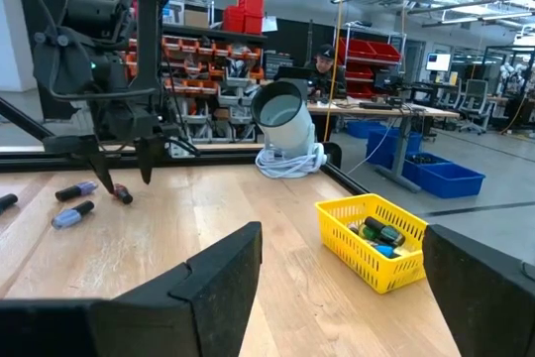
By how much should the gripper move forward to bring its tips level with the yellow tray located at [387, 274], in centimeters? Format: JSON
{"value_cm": 19.1}
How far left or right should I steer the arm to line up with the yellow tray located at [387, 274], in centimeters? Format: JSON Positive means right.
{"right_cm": 7.4}
